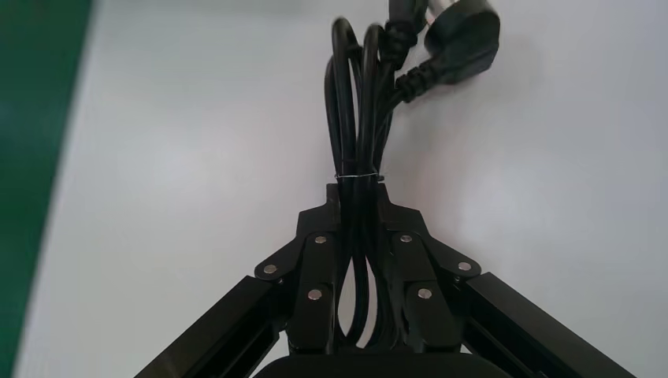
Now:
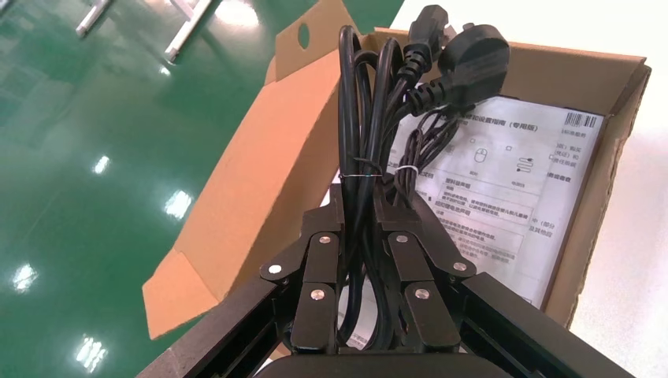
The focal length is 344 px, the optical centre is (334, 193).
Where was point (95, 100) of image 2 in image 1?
out of view
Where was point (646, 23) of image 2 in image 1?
out of view
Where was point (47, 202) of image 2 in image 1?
out of view
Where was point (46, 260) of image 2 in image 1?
out of view
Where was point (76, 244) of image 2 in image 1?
out of view
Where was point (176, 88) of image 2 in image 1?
out of view
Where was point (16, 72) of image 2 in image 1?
out of view
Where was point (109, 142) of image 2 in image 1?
out of view
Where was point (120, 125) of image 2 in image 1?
out of view
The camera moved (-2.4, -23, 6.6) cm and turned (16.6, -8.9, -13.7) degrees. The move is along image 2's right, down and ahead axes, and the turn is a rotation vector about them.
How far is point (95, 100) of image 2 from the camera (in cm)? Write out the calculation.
In image 1: out of view, so can't triangulate
Estimated depth ≈ 186.5 cm
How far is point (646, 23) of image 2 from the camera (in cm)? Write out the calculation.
In image 1: out of view, so can't triangulate
Estimated depth ≈ 86.8 cm
